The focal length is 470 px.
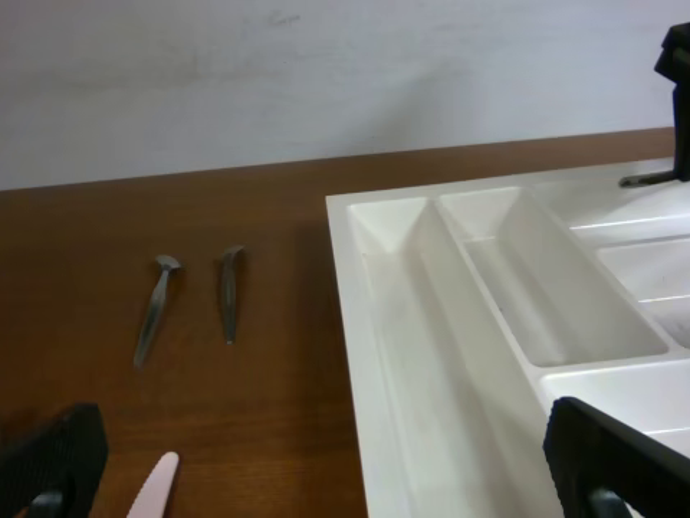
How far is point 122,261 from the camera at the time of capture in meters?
0.448

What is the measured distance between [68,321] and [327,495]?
267 millimetres

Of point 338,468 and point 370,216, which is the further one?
point 370,216

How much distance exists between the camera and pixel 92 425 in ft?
0.296

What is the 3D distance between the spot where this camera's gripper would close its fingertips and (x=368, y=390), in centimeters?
15.8

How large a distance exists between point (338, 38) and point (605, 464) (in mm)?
541

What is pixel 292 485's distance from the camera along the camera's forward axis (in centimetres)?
25.6

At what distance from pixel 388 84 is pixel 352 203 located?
230 millimetres

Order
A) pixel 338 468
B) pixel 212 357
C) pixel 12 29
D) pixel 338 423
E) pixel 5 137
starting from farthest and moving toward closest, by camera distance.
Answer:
pixel 5 137
pixel 12 29
pixel 212 357
pixel 338 423
pixel 338 468

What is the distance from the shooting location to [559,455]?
92mm

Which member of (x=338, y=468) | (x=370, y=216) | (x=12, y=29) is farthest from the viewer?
(x=12, y=29)

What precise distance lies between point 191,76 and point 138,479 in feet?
1.468

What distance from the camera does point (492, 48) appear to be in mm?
551

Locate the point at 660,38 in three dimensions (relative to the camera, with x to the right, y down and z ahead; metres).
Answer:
(0.371, -0.260, 0.557)

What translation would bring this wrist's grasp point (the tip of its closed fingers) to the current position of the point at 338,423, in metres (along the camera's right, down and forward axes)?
(0.000, 0.067, 0.190)

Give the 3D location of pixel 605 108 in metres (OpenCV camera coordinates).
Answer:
(0.330, -0.191, 0.598)

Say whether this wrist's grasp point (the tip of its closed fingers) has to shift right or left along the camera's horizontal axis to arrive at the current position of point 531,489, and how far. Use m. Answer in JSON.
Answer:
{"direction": "right", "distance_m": 0.101}

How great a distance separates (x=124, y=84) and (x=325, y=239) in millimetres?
321

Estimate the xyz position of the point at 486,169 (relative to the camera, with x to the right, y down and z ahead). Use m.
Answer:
(0.165, -0.105, 0.550)

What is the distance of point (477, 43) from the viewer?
21.54 inches

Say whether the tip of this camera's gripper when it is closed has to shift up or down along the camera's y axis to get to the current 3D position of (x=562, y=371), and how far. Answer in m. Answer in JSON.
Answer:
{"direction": "down", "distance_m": 0.024}

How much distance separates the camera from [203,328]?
36.2 cm

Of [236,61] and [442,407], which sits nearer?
[442,407]

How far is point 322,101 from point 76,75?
29.1cm

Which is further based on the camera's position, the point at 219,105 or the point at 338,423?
the point at 219,105

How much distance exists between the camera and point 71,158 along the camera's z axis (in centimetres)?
58.7

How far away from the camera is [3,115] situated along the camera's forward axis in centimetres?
55.4
